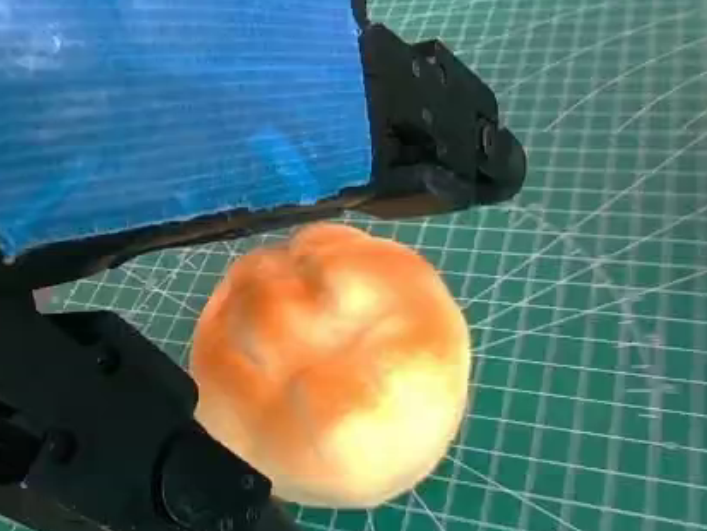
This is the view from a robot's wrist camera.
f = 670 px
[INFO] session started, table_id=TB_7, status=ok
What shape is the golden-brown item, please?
Roughly round
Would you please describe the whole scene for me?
A round, golden-brown item that looks like a bread roll rests on a green mat with white grid lines. Black gripper parts come in from the left and top, with a ridged blue panel stretched between them. The view is close up and slightly blurry.
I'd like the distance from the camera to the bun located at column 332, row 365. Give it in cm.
15.3
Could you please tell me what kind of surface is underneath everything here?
It is a green mat printed with white grid lines, much like a cutting mat.
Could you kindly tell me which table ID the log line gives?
The log line gives the table ID as TB_7.
